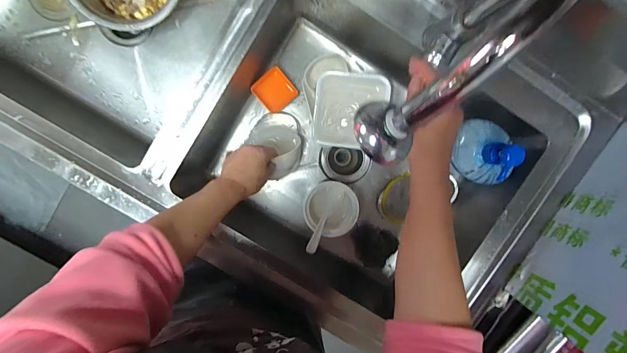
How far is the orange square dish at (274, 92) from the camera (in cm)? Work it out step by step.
Endpoints: (261, 76), (287, 105)
True span: about 8.5 cm
Span in the image = sqrt((287 - 261)^2 + (105 - 76)^2) = 39 px
Focal length: about 330 px
Distance from the camera = focal length * true span / span in the image = 330 * 8.5 / 39 = 71.9 cm
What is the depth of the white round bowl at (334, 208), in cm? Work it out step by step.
Endpoints: (330, 180), (330, 237)
True span: about 12.5 cm
Span in the image = 237 - 180 = 57 px
Distance from the camera = focal length * true span / span in the image = 330 * 12.5 / 57 = 72.4 cm
